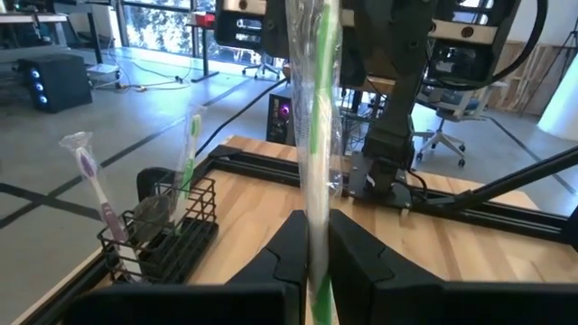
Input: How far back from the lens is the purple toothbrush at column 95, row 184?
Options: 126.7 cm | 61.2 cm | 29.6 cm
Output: 29.6 cm
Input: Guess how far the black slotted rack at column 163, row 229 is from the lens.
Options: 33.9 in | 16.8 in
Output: 16.8 in
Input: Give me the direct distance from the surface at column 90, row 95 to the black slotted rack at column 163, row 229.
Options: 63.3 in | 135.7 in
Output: 135.7 in
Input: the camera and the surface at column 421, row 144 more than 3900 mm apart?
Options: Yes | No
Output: No
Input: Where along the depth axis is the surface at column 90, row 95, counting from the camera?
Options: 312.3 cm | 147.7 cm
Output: 312.3 cm
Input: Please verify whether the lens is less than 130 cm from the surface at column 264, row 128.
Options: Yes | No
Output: No
